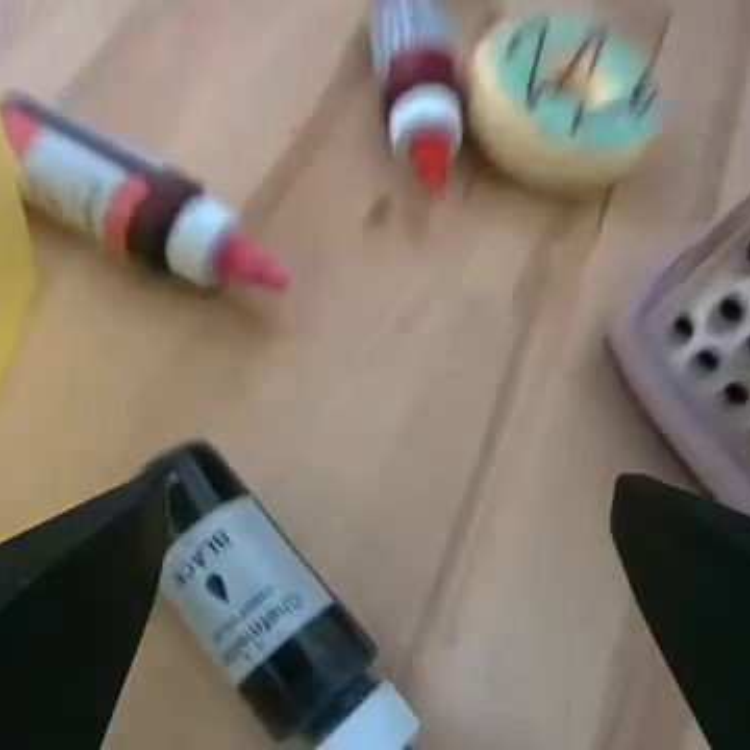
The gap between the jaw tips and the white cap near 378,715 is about 8 centimetres.
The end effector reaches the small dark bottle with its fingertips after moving 2 centimetres to the left, 6 centimetres down and 4 centimetres forward.
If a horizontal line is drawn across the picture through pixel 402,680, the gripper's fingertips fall above it.
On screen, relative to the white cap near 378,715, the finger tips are higher.
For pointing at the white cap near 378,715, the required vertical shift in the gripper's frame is down.
